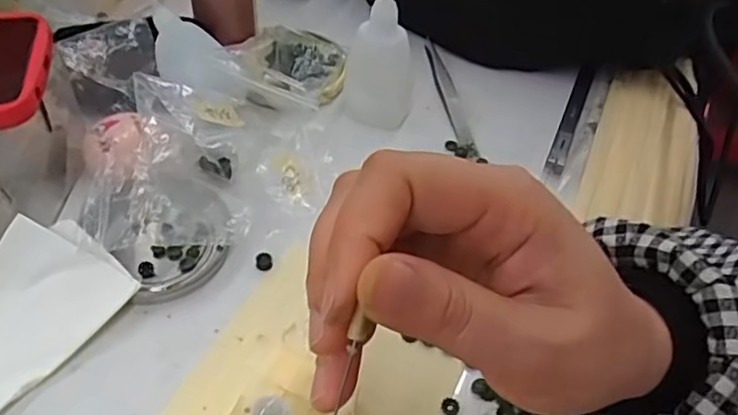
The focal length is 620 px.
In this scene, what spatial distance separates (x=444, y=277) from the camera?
160 millimetres

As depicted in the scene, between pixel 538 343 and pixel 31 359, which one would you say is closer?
pixel 538 343

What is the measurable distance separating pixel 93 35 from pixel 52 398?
224mm

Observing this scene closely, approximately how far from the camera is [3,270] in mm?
292

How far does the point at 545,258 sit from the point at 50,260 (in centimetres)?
23.7

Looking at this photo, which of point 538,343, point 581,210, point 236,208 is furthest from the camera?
point 581,210

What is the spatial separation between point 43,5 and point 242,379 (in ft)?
1.011

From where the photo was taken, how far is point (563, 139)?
0.392 m

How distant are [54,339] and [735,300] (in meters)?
0.282

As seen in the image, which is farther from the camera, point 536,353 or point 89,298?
point 89,298

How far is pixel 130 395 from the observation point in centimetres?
27.7

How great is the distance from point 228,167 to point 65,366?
135 mm

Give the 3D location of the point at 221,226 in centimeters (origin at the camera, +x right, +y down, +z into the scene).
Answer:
(-7.9, 1.0, 33.4)

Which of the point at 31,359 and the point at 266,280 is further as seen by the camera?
the point at 266,280

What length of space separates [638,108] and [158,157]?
317 mm

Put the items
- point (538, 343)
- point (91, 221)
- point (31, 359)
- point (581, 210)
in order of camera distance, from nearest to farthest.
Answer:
1. point (538, 343)
2. point (31, 359)
3. point (91, 221)
4. point (581, 210)

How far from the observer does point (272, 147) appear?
385 mm

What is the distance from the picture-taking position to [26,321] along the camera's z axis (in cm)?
28.5

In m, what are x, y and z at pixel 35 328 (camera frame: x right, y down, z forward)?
(-0.153, 0.056, 0.285)

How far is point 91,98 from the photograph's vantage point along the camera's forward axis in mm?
384

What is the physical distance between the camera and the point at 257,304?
1.011 ft

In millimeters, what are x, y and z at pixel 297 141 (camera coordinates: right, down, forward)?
(-45, -41, 388)

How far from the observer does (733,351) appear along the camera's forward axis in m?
0.214
